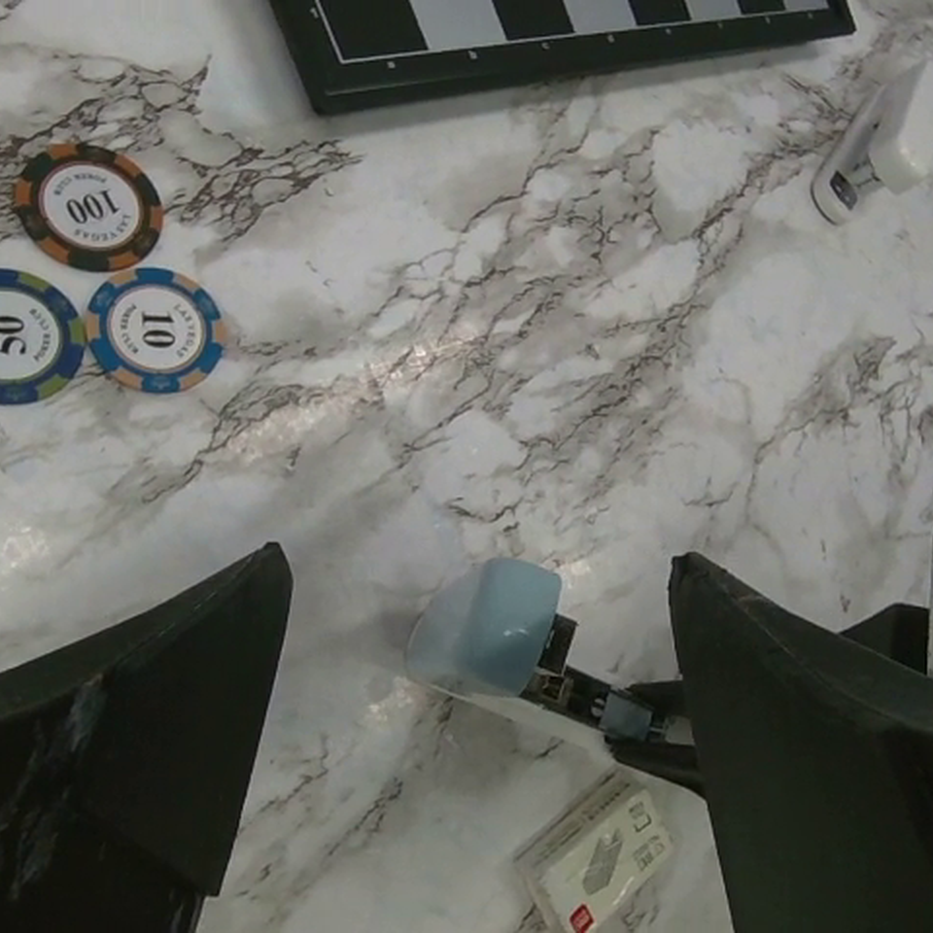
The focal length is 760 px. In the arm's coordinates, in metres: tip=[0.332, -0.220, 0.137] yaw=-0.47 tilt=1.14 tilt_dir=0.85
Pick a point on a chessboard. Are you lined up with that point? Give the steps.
Chessboard: at (368, 53)
Going straight down, the gripper lands at: (317, 595)
Offset right in the image ~ 0.002 m
Offset up in the image ~ 0.185 m
Image right, in the arm's axes = (cos(yaw), sin(yaw)) = (cos(-0.47), sin(-0.47)) = (0.892, -0.453)
Image up, in the arm's axes = (-sin(yaw), cos(yaw)) = (0.453, 0.892)
Move = offset right * image right + offset up * image up = 0.002 * (0.892, -0.453) + 0.185 * (0.453, 0.892) = (0.086, 0.164) m
Target = tip + move = (0.332, -0.220) + (0.086, 0.164) = (0.418, -0.056) m
Length of the move = sqrt(0.086**2 + 0.164**2) = 0.185 m
Lined up (within 0.02 m)? 0.185 >= 0.02, so no
